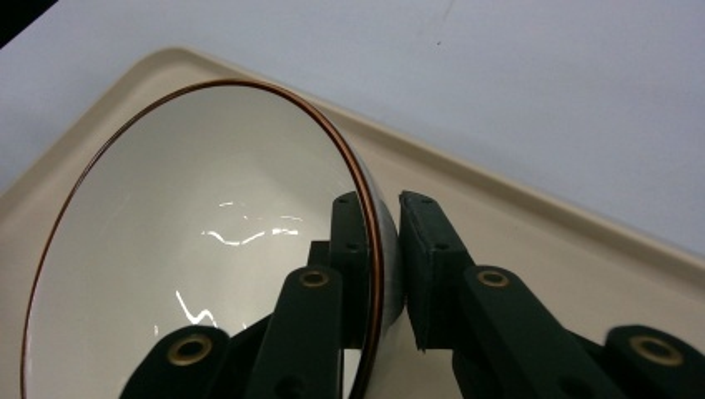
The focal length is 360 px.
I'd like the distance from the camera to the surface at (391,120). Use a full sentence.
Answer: The distance from the camera to the surface at (391,120) is 7.4 inches.
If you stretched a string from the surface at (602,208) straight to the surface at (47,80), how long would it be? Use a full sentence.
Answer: From the surface at (602,208) to the surface at (47,80) it is 15.2 inches.
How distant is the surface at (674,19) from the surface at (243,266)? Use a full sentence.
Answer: The distance of the surface at (243,266) from the surface at (674,19) is about 9.4 inches.
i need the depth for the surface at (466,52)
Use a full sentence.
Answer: From the lens, the surface at (466,52) is about 7.8 inches away.
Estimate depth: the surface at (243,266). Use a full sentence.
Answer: The image puts the surface at (243,266) at a depth of 6.6 inches.
